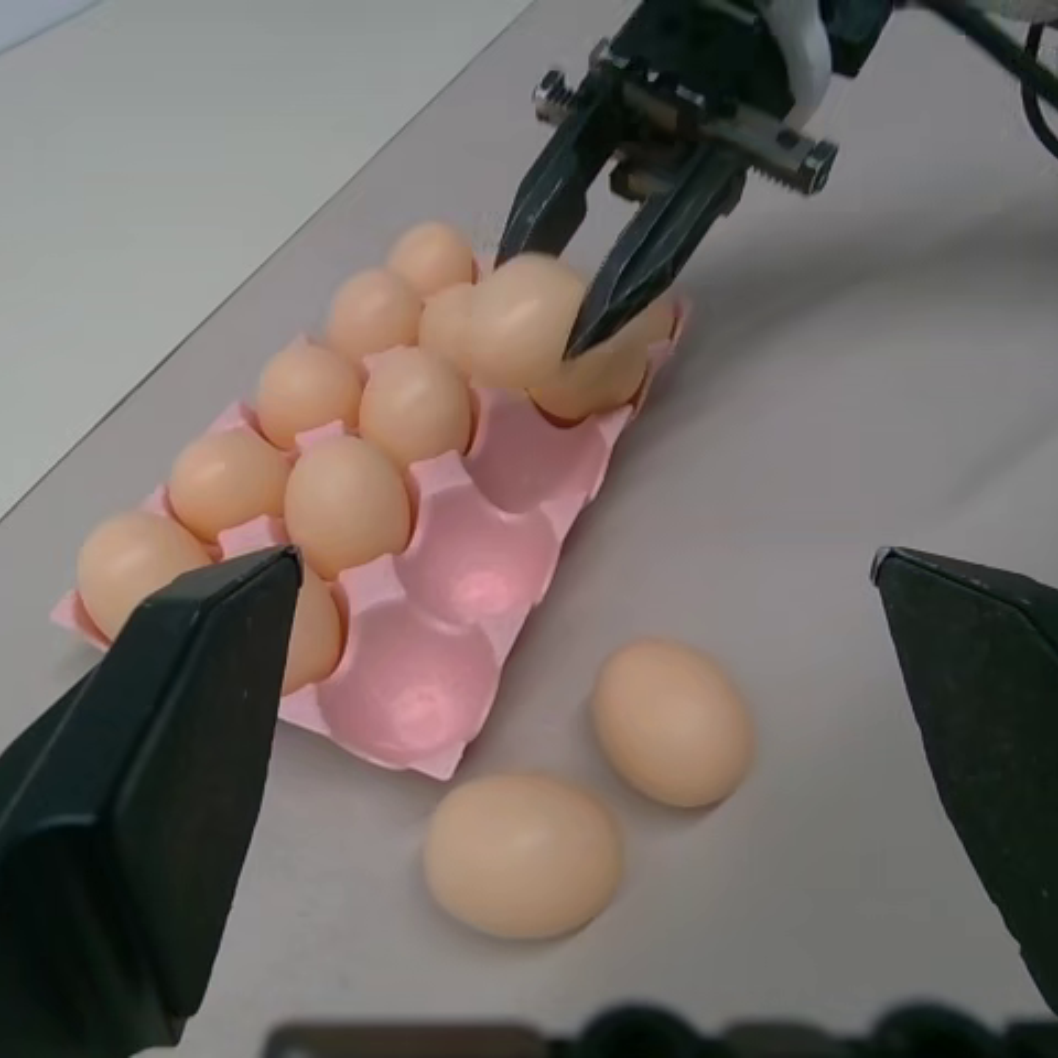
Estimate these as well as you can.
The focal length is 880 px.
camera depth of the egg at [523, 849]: 0.198 m
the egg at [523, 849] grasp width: 0.047 m
